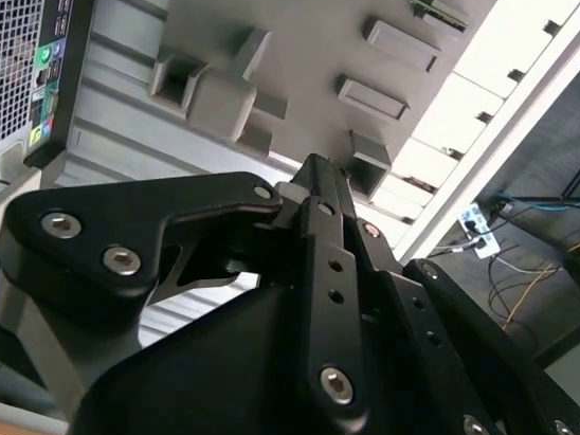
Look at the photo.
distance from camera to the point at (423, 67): 31.5 cm
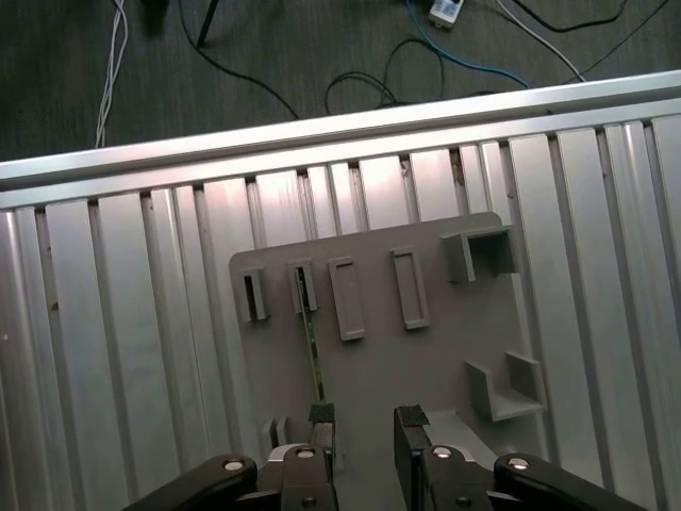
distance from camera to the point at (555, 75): 121.3 cm
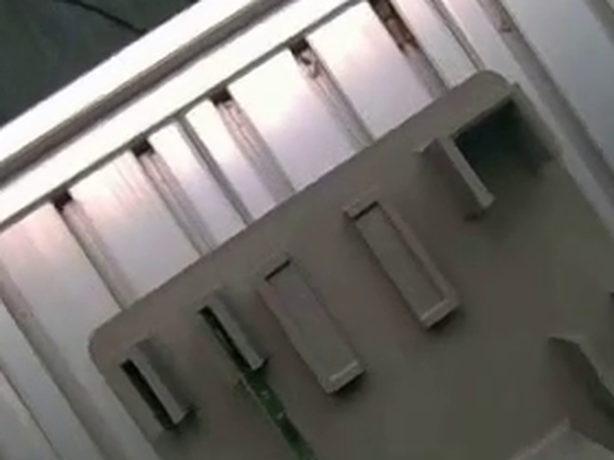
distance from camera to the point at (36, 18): 123.0 cm
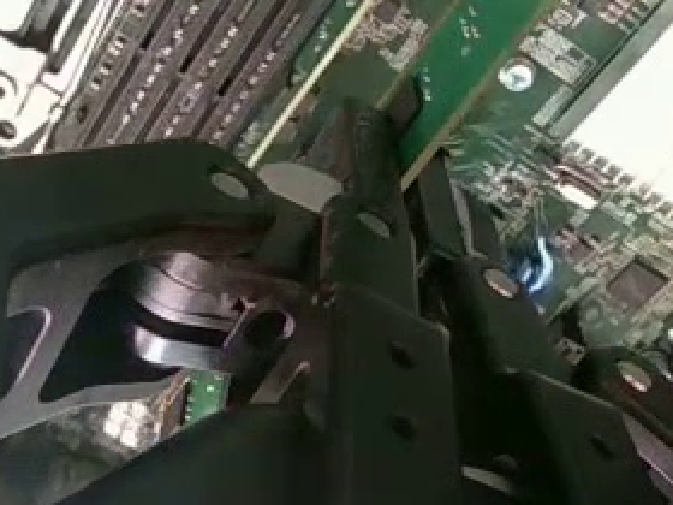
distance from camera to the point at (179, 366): 11.1 cm
